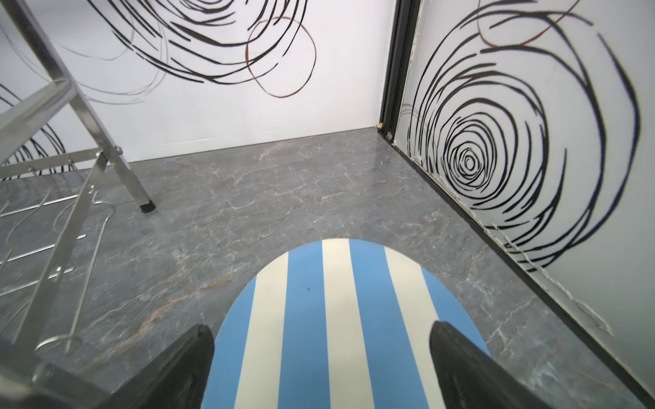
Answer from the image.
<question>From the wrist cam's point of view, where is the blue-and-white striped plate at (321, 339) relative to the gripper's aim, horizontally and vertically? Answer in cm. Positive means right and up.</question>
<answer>[+0.3, -8.3]</answer>
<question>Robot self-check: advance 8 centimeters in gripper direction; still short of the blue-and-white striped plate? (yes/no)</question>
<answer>No</answer>
